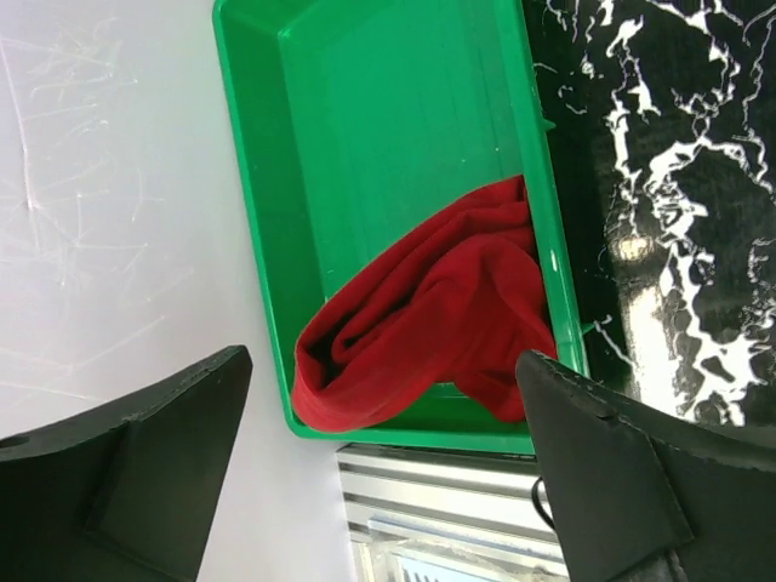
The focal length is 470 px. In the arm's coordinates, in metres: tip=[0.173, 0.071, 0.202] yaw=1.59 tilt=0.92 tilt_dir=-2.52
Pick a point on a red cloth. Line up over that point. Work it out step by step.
Red cloth: pixel (449, 306)
Going straight down, the gripper lands at: (532, 302)
Error right in the image ≈ -0.035 m
Error up in the image ≈ -0.002 m
Image right, in the arm's axes = (cos(yaw), sin(yaw)) = (cos(1.59), sin(1.59)) = (-0.019, 1.000)
Image up, in the arm's axes = (-sin(yaw), cos(yaw)) = (-1.000, -0.019)
Move = error right · image right + error up · image up = -0.035 · (-0.019, 1.000) + (-0.002) · (-1.000, -0.019) = (0.003, -0.035) m
Target = tip + move = (0.173, 0.071) + (0.003, -0.035) = (0.176, 0.036) m
Length of the move = √(0.003² + (-0.035)²) = 0.035 m
Lined up to begin with (within 0.02 m)? 0.035 ≥ 0.02, so no
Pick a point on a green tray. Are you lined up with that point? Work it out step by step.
Green tray: pixel (376, 109)
Going straight down, the gripper lands at: (532, 302)
Error right in the image ≈ -0.157 m
Error up in the image ≈ 0.131 m
Image right, in the arm's axes = (cos(yaw), sin(yaw)) = (cos(1.59), sin(1.59)) = (-0.019, 1.000)
Image up, in the arm's axes = (-sin(yaw), cos(yaw)) = (-1.000, -0.019)
Move = error right · image right + error up · image up = -0.157 · (-0.019, 1.000) + 0.131 · (-1.000, -0.019) = (-0.128, -0.159) m
Target = tip + move = (0.173, 0.071) + (-0.128, -0.159) = (0.045, -0.088) m
Length of the move = √((-0.128)² + (-0.159)²) = 0.204 m
Lined up (within 0.02 m)? 0.204 ≥ 0.02, so no
